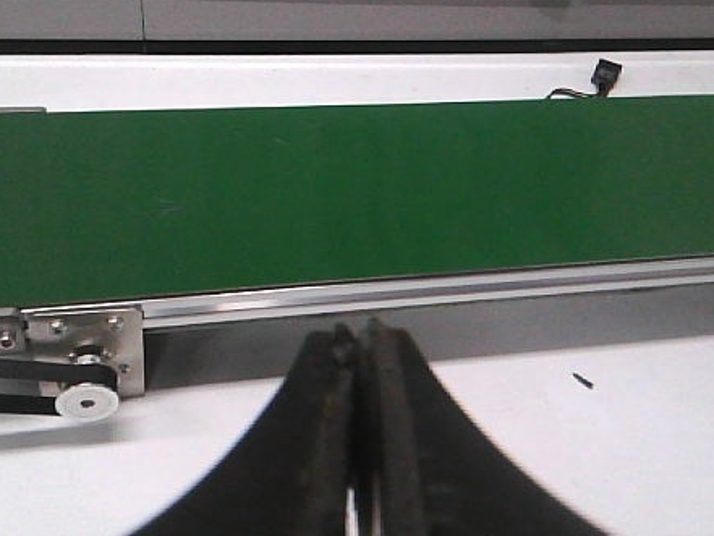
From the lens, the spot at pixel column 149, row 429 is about 403 mm away.
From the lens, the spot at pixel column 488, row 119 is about 501 mm away.
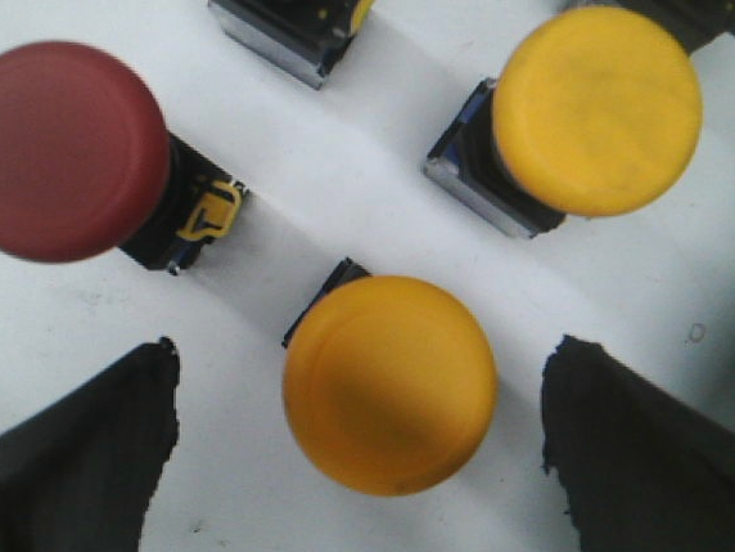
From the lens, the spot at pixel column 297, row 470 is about 186 mm away.
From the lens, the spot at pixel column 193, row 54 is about 181 mm away.
